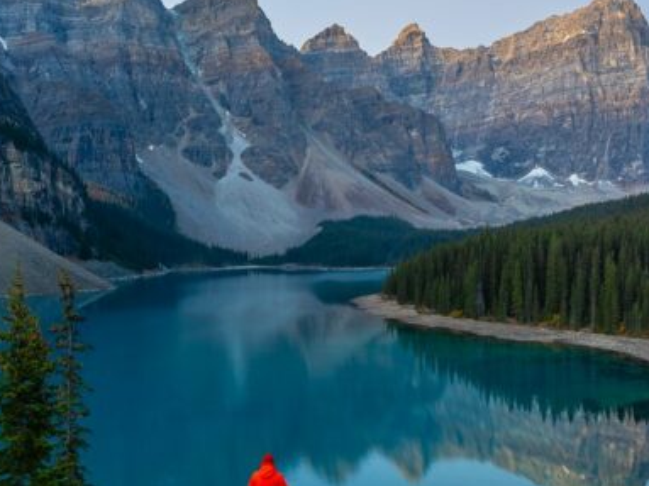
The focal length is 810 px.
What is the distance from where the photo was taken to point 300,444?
4529cm

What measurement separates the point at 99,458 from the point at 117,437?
4.69m

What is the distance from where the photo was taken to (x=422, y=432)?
49.0 metres

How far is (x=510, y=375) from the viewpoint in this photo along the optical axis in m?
68.0

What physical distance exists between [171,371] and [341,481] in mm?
32809

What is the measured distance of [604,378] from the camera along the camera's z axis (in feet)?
212

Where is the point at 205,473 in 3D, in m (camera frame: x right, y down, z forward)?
(-5.76, 11.17, 38.58)

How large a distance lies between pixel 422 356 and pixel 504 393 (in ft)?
59.5

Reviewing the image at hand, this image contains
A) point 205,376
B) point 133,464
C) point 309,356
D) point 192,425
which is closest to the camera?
point 133,464

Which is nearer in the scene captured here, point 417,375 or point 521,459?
point 521,459

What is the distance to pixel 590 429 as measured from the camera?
157 feet

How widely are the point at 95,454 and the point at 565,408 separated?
101ft

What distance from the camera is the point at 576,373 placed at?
67.2 metres

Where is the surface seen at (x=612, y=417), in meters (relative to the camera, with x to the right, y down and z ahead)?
(17.93, 10.92, 50.69)

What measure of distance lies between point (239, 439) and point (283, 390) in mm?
15884

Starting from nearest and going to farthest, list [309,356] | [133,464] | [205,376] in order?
[133,464]
[205,376]
[309,356]

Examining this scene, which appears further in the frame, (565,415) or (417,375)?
(417,375)

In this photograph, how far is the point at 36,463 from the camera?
2045 cm

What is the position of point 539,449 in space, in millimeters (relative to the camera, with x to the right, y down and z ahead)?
(11721, 11322, 44213)

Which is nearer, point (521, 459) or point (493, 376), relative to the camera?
point (521, 459)

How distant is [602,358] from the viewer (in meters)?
73.9

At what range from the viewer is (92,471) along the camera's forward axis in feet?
124

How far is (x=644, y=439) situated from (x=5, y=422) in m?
36.0
